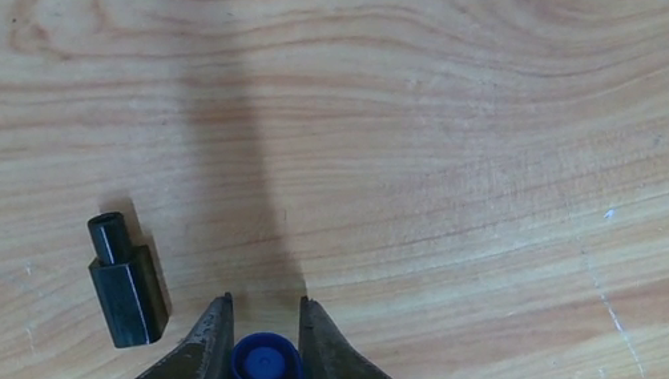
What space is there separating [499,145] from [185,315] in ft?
0.299

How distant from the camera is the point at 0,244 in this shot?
140 millimetres

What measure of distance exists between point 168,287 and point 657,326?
0.438 ft

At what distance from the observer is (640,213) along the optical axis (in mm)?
153

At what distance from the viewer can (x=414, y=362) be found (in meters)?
0.160

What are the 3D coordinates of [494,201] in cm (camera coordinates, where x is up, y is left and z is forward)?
(-0.3, -3.9, 14.9)

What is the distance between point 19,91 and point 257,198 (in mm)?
62

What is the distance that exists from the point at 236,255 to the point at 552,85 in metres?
0.086

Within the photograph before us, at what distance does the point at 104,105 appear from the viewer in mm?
133

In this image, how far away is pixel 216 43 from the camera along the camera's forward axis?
132 millimetres

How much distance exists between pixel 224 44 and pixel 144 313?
0.067m

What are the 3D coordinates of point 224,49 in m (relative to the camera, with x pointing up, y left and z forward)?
(0.032, 0.026, 0.132)

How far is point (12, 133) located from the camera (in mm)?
133

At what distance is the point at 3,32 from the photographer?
12.6cm

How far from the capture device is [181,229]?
0.143 metres

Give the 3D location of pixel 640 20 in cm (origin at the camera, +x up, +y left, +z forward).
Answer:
(3.7, -6.8, 13.9)

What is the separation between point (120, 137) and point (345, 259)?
6.4 cm

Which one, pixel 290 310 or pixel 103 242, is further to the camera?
pixel 290 310

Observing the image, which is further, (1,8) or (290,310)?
(290,310)

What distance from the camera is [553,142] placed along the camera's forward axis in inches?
5.74

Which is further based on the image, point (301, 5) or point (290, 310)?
point (290, 310)
